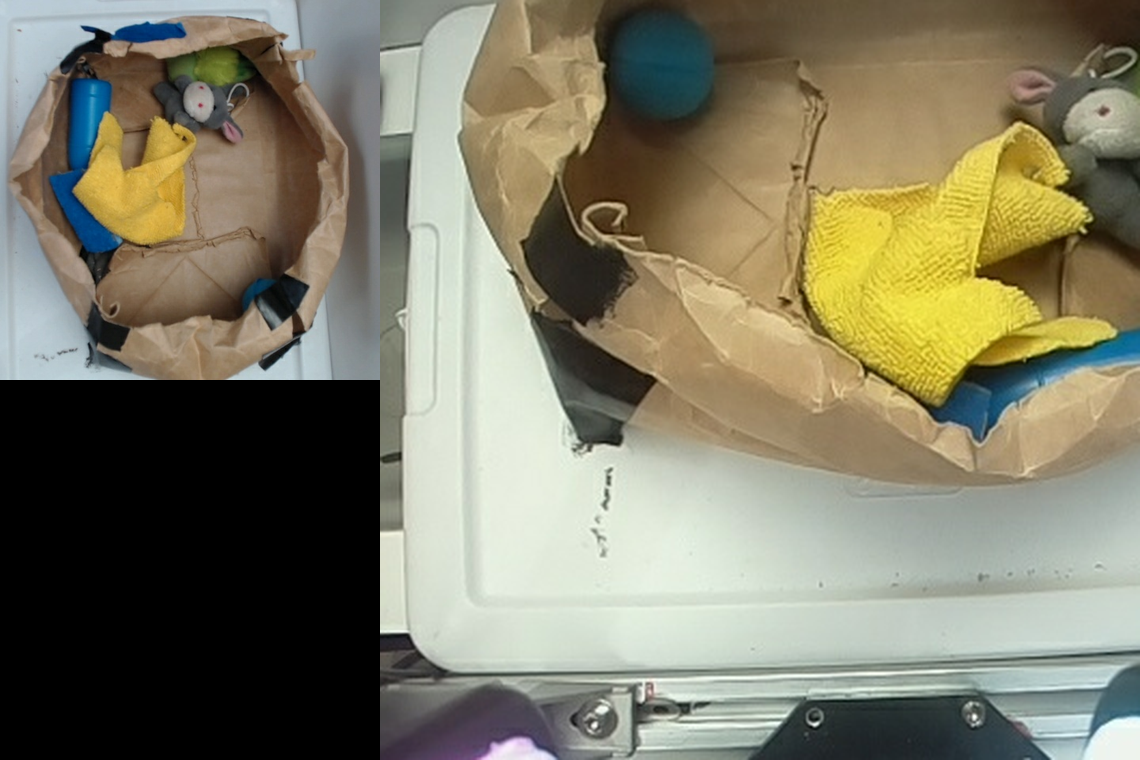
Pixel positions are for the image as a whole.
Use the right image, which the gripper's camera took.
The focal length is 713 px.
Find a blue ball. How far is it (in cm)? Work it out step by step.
Position in the image: (659, 61)
Endpoints: (661, 7), (661, 121)
Size in the image = 121 - 7 = 114 px
Actual size ≈ 4.3 cm
Depth = focal length · actual size / size in the image = 713 · 4.3 / 114 = 26.9 cm
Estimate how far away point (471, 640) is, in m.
0.28
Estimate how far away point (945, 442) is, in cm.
15.8
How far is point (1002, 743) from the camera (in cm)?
25.9
